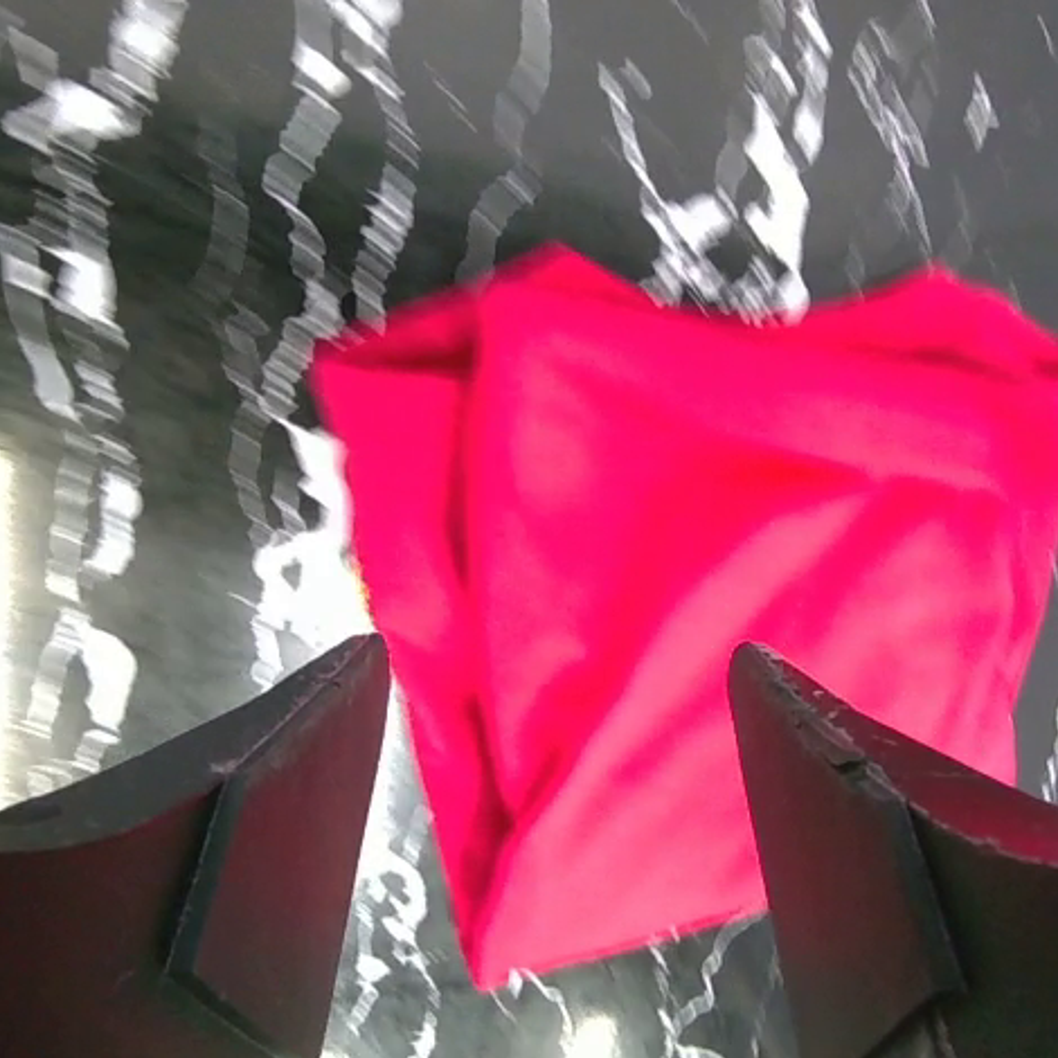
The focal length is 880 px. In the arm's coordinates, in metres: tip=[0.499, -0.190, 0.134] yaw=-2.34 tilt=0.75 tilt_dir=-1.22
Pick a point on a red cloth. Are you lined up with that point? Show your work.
Red cloth: at (608, 485)
Going straight down, the gripper lands at: (429, 552)
Gap right in the image: about 0.047 m
Gap up in the image: about 0.018 m
Image right, in the arm's axes = (cos(yaw), sin(yaw)) = (cos(-2.34), sin(-2.34)) = (-0.696, -0.718)
Image up, in the arm's axes = (-sin(yaw), cos(yaw)) = (0.718, -0.696)
Move = gap right * image right + gap up * image up = 0.047 * (-0.696, -0.718) + 0.018 * (0.718, -0.696) = (-0.020, -0.046) m
Target = tip + move = (0.499, -0.190) + (-0.020, -0.046) = (0.479, -0.236) m
Distance to move = sqrt((-0.020)^2 + (-0.046)^2) = 0.050 m
Lined up (within 0.02 m)? 0.050 >= 0.02, so no
